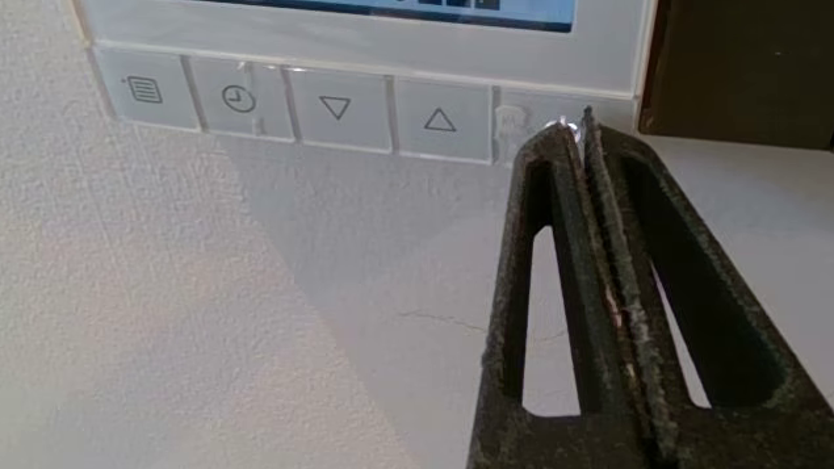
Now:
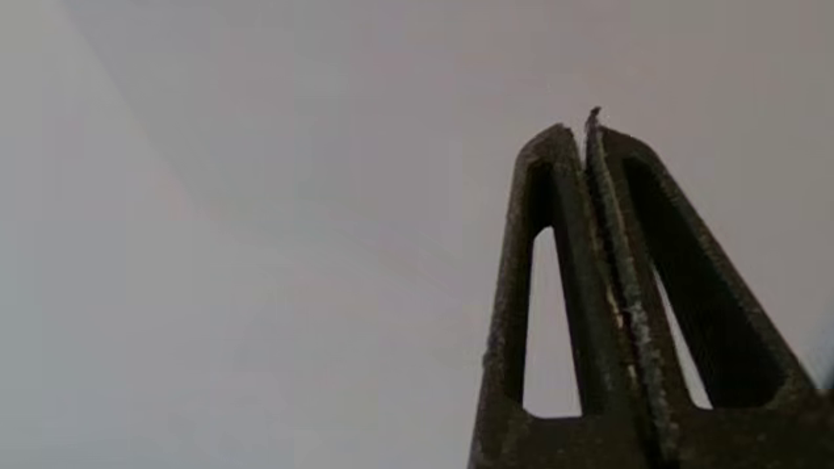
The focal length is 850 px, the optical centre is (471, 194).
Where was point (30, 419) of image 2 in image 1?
out of view
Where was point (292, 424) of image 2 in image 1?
out of view
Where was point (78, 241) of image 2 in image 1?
out of view
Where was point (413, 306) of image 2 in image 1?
out of view
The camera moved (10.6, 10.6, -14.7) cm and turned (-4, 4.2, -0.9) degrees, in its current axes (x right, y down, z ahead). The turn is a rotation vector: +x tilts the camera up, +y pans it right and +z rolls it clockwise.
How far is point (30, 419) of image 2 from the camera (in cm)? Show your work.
Same point in image 1: out of view, so can't triangulate
Depth by eye ≈ 60.9 cm
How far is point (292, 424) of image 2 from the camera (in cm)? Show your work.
Same point in image 1: out of view, so can't triangulate
Depth by eye ≈ 58.1 cm
